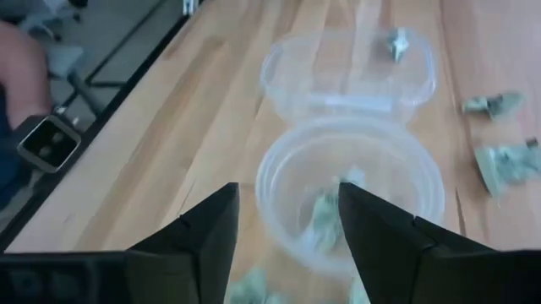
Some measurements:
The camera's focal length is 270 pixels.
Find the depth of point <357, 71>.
about 29.4 centimeters
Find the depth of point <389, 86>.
about 27.1 centimeters
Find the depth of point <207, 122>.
about 29.2 centimeters
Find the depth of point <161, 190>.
about 24.9 centimeters
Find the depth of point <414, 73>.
about 27.5 centimeters
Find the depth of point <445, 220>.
about 18.5 centimeters
